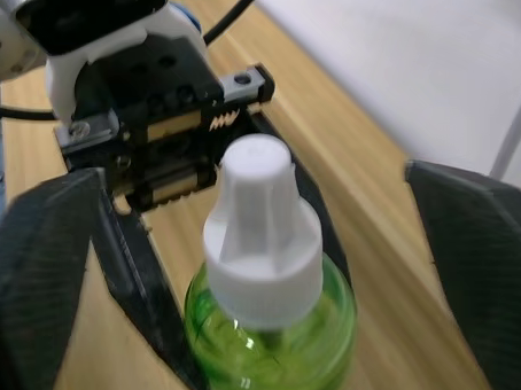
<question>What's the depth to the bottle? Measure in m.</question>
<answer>0.098</answer>
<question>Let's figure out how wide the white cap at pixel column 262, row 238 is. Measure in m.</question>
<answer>0.026</answer>
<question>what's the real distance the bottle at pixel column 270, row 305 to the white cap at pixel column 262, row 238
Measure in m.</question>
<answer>0.017</answer>
